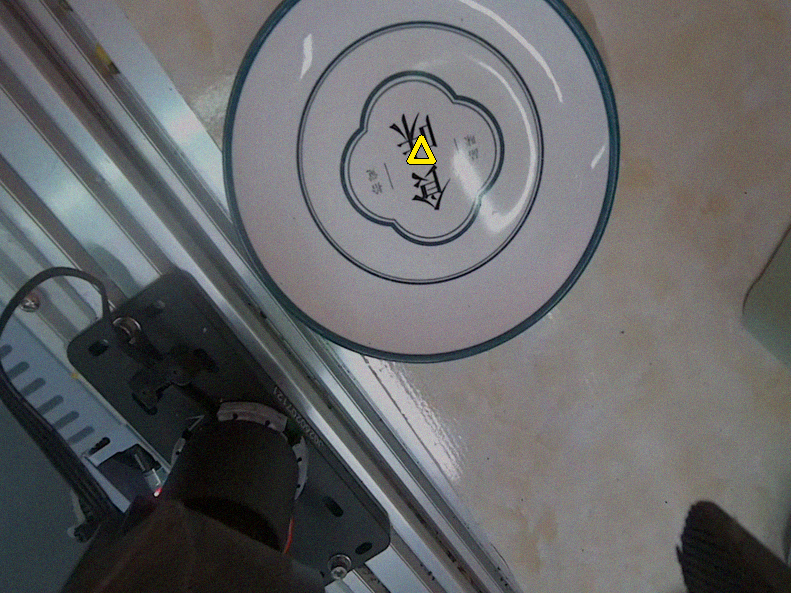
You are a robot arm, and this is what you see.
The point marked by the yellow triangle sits 174 millimetres from the gripper's fingertips.
